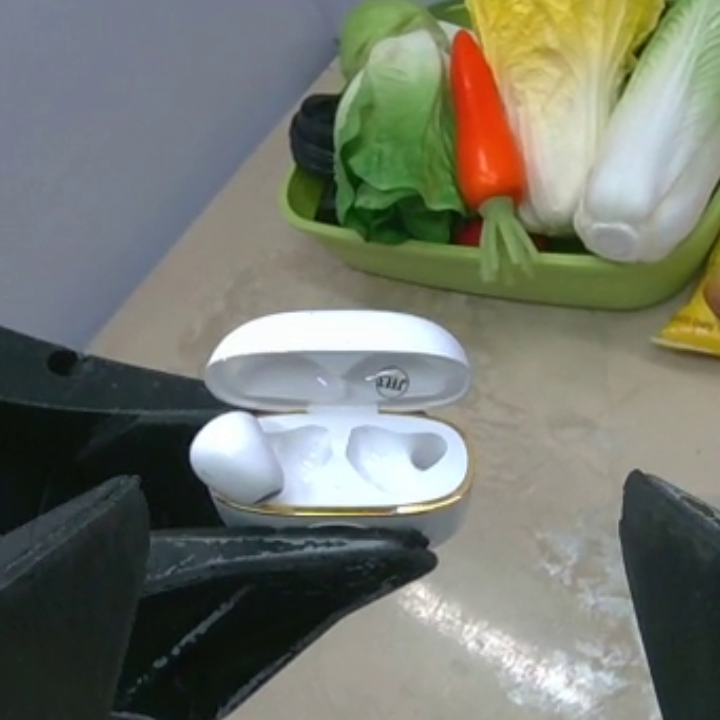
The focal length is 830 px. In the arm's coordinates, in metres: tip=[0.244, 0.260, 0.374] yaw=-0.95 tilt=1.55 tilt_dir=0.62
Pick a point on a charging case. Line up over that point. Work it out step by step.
Charging case: at (340, 385)
Where the gripper would land: (400, 520)
Error right in the picture ≈ -0.007 m
Error up in the picture ≈ 0.025 m
Picture right, in the arm's axes = (cos(yaw), sin(yaw)) = (cos(-0.95), sin(-0.95)) = (0.582, -0.813)
Picture up, in the arm's axes = (-sin(yaw), cos(yaw)) = (0.813, 0.582)
Move = error right × picture right + error up × picture up = -0.007 × (0.582, -0.813) + 0.025 × (0.813, 0.582) = (0.016, 0.020) m
Goal = tip + move = (0.244, 0.260) + (0.016, 0.020) = (0.260, 0.280) m
Length of the move = √(0.016² + 0.020²) = 0.026 m
Already lined up (within 0.02 m)? 0.026 ≥ 0.02, so no
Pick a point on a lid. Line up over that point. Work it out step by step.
Lid: at (298, 360)
Where the gripper would land: (400, 520)
Error right in the picture ≈ -0.012 m
Error up in the picture ≈ 0.025 m
Picture right, in the arm's axes = (cos(yaw), sin(yaw)) = (cos(-0.95), sin(-0.95)) = (0.582, -0.813)
Picture up, in the arm's axes = (-sin(yaw), cos(yaw)) = (0.813, 0.582)
Move = error right × picture right + error up × picture up = -0.012 × (0.582, -0.813) + 0.025 × (0.813, 0.582) = (0.013, 0.024) m
Goal = tip + move = (0.244, 0.260) + (0.013, 0.024) = (0.257, 0.284) m
Length of the move = √(0.013² + 0.024²) = 0.027 m
Already lined up (within 0.02 m)? 0.027 ≥ 0.02, so no
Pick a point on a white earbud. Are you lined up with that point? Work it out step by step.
White earbud: at (233, 459)
Where the gripper would land: (400, 520)
Error right in the picture ≈ -0.025 m
Error up in the picture ≈ 0.007 m
Picture right, in the arm's axes = (cos(yaw), sin(yaw)) = (cos(-0.95), sin(-0.95)) = (0.582, -0.813)
Picture up, in the arm's axes = (-sin(yaw), cos(yaw)) = (0.813, 0.582)
Move = error right × picture right + error up × picture up = -0.025 × (0.582, -0.813) + 0.007 × (0.813, 0.582) = (-0.009, 0.024) m
Goal = tip + move = (0.244, 0.260) + (-0.009, 0.024) = (0.235, 0.284) m
Length of the move = √((-0.009)² + 0.024²) = 0.026 m
Lined up (within 0.02 m)? 0.026 ≥ 0.02, so no
